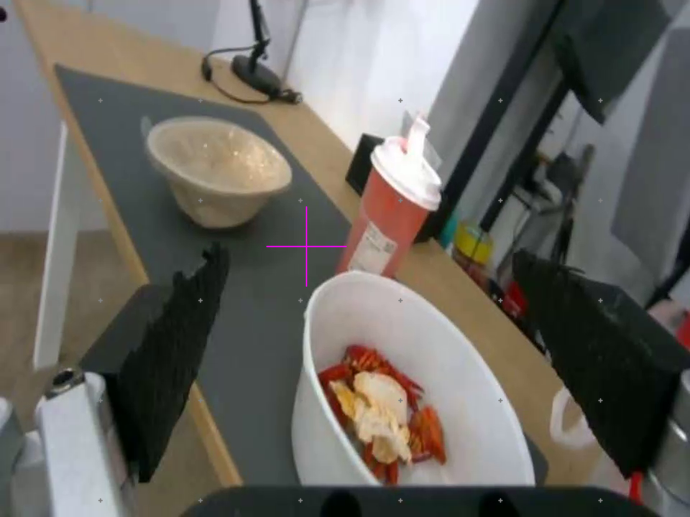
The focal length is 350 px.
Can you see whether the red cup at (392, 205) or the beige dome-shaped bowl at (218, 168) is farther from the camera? the beige dome-shaped bowl
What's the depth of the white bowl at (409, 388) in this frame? 40.3 centimetres
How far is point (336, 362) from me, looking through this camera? 40.7 centimetres
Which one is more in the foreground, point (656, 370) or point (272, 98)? point (656, 370)
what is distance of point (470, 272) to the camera 106.0 centimetres
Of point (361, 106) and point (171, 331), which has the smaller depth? point (171, 331)
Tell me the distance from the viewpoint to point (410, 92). 89.0 centimetres
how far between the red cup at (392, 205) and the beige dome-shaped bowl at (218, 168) 29.4 centimetres
